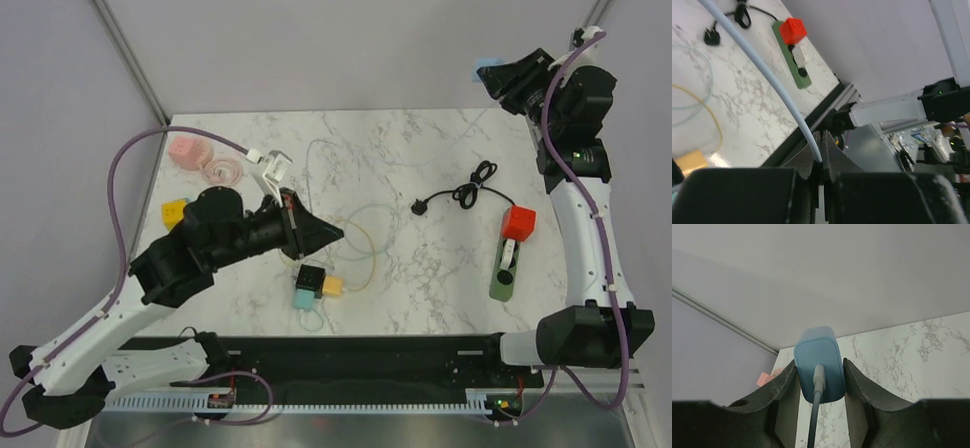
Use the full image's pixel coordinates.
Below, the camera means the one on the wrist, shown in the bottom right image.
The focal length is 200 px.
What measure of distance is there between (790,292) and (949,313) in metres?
0.473

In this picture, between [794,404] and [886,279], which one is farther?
[886,279]

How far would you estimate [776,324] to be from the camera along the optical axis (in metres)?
0.863

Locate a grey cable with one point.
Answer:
[814,428]

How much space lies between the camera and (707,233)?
0.527 m

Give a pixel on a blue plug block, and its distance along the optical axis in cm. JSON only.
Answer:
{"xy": [818, 355], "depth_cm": 12.6}

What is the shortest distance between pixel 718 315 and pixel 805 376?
0.905m

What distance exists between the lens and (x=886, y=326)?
0.680 m

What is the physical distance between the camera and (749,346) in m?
1.018

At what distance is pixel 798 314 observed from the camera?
2.467ft

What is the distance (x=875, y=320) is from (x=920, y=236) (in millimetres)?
310

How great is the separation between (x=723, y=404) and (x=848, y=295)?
0.722 metres

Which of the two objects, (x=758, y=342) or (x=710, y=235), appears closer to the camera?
(x=710, y=235)

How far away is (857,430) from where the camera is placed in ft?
0.280

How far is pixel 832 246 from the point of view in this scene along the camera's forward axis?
46.5 cm

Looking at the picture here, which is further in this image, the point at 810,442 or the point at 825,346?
the point at 825,346

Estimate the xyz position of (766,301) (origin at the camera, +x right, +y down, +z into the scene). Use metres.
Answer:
(-0.195, -0.125, 0.729)

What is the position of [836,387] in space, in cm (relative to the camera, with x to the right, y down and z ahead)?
(1.0, 3.3, 12.9)

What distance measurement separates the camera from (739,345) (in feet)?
3.215
